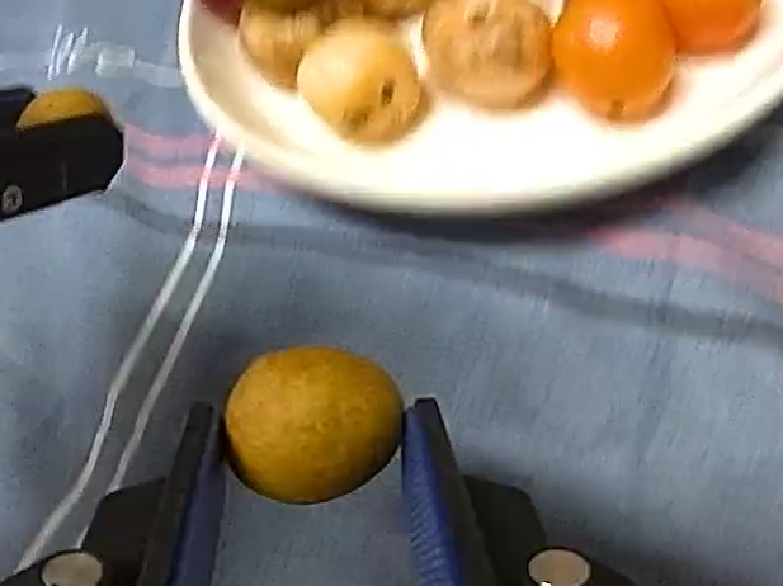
Can you estimate how wide the yellow-green fruit near (311, 420) actually is?
A: 0.026 meters B: 0.015 meters C: 0.046 meters
A
Which of the white plate near (466, 157) and the yellow-green fruit near (311, 420) is at the greater distance from the camera?
A: the white plate B: the yellow-green fruit
A
